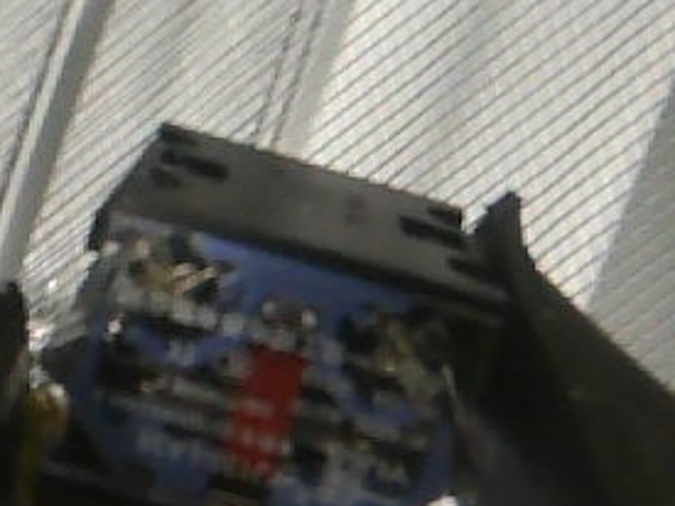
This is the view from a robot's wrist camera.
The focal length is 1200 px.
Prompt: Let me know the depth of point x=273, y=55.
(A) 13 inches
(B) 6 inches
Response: A

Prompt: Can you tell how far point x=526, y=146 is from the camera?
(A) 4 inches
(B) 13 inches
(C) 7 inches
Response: B

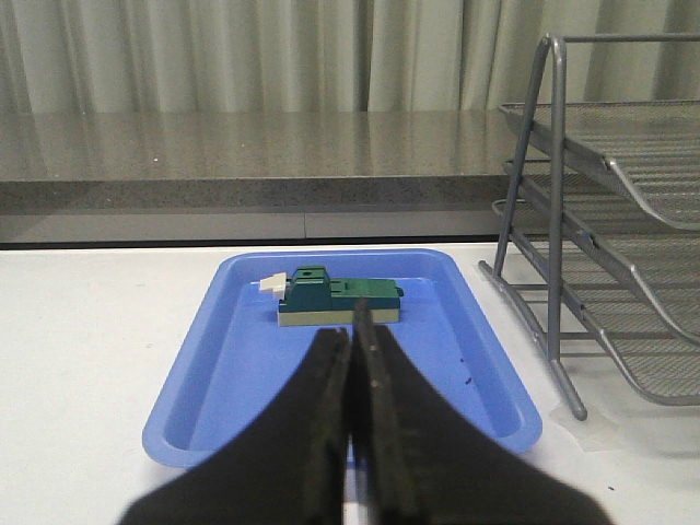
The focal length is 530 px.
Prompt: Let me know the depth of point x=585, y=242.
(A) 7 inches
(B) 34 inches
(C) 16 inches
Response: C

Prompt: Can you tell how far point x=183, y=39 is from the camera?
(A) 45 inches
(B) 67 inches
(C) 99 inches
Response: A

